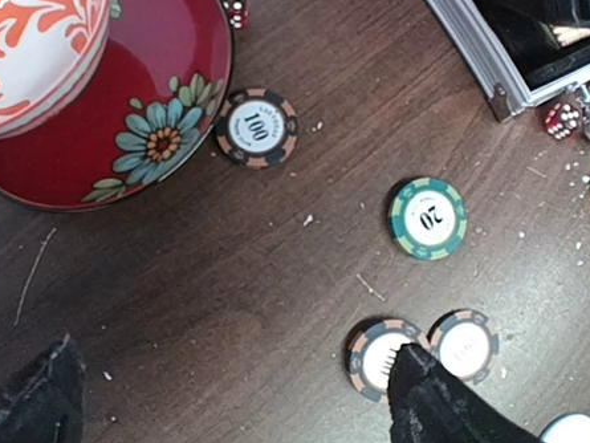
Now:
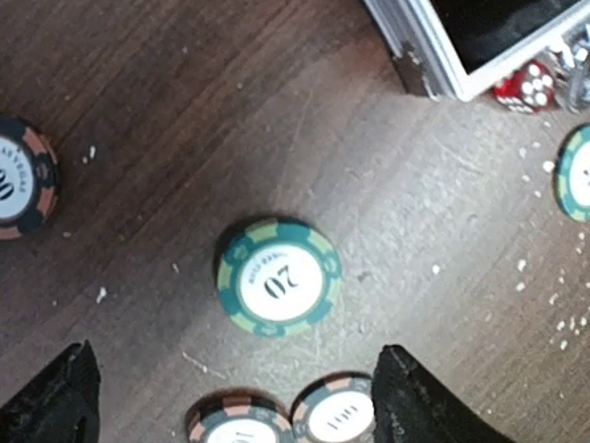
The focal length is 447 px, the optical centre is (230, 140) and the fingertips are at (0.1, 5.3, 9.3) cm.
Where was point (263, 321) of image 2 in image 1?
[418, 244]
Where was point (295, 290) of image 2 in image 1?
[438, 224]
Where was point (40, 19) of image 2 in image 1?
[294, 48]
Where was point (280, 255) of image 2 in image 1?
[430, 198]
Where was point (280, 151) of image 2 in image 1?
[428, 142]
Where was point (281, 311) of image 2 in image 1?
[430, 238]
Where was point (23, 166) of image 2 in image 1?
[277, 121]
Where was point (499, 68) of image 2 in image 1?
[546, 89]
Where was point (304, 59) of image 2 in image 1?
[440, 94]
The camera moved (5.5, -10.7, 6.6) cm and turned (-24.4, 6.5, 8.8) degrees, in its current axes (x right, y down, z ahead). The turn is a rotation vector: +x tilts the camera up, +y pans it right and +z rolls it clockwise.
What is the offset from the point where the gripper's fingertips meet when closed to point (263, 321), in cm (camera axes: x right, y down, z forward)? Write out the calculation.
Same point in image 1: (418, 244)
Lens distortion: noticeable, but triangulation still works here
Corrected for the turn = (418, 244) rotated by (24.4, -6.5, -8.8) degrees = (360, 26)
Disparity in y = 26 - 321 = -295 px
Pixels from centre = 26 - 140 = -114 px
Depth = (focal length * move down - pixels from centre * move ahead) / disparity = (447 * (-10.7) - (-114) * 6.6) / (-295) = (-4782.9 - (-752.4)) / (-295) = -4030.5 / (-295) = 13.7 cm
Right of the camera ~ 1.1 cm
Down from the camera ~ 5.9 cm
Offset = (right, down, depth) - fingertips = (1.1, 5.9, 13.7) - (0.1, 5.3, 9.3) = (1.0, 0.6, 4.4) cm
If I closed now, would that point be between the fingertips? no
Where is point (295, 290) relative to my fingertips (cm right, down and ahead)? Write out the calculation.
Same point in image 1: (438, 224)
Lens distortion: noticeable, but triangulation still works here
Corrected for the turn = (438, 224) rotated by (24.4, -6.5, -8.8) degrees = (379, 3)
Disparity in y = 3 - 290 = -287 px
Pixels from centre = 3 - 140 = -137 px
Depth = (focal length * move down - pixels from centre * move ahead) / disparity = (447 * (-10.7) - (-137) * 6.6) / (-287) = (-4782.9 - (-904.2)) / (-287) = -3878.7 / (-287) = 13.5 cm
Right of the camera ~ 2.1 cm
Down from the camera ~ 4.7 cm
Offset = (right, down, depth) - fingertips = (2.1, 4.7, 13.5) - (0.1, 5.3, 9.3) = (2.0, -0.6, 4.2) cm
If I closed now, would that point be between the fingertips? no
